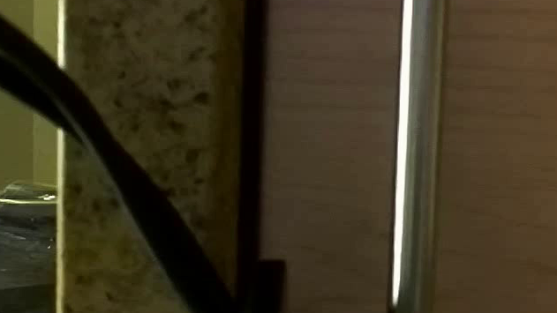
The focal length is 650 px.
Input: How far from the camera would you say the long metal bar handle located at x=415, y=167 is, in centimetres?
Output: about 15.5cm
Input: Need depth of pixel x=94, y=141 from the camera. In centimetres, please.
Output: about 15.4cm
Input: Is the camera more than 7.8cm away from pixel x=165, y=125? Yes or no?
Output: yes
